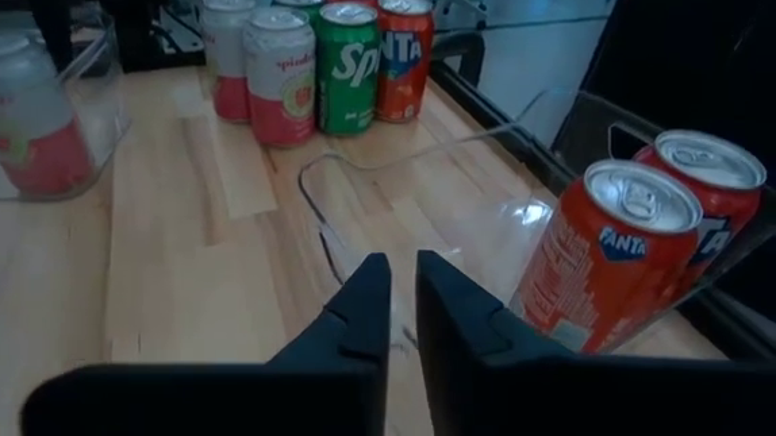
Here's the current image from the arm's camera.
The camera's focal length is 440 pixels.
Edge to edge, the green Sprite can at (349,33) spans 5.7 cm.
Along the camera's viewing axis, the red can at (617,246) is 20.9 cm out.
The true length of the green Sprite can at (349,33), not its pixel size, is 12.6 cm.
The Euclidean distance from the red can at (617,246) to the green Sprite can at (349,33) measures 28.3 cm.
